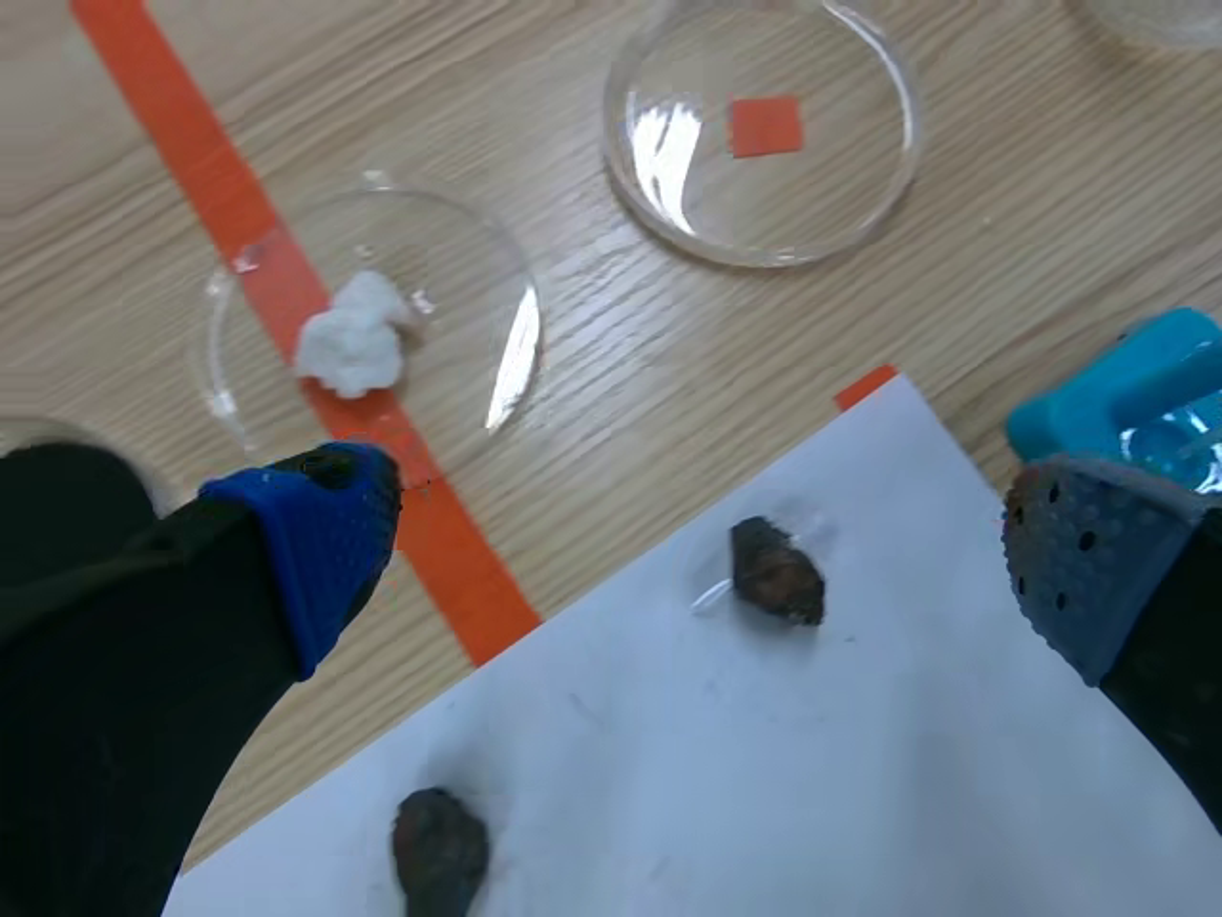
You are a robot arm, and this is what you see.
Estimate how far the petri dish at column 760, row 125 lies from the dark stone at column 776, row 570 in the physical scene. roughly 136 mm
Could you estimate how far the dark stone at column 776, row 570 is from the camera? roughly 172 mm
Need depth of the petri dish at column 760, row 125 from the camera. roughly 223 mm
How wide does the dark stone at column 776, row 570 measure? roughly 20 mm
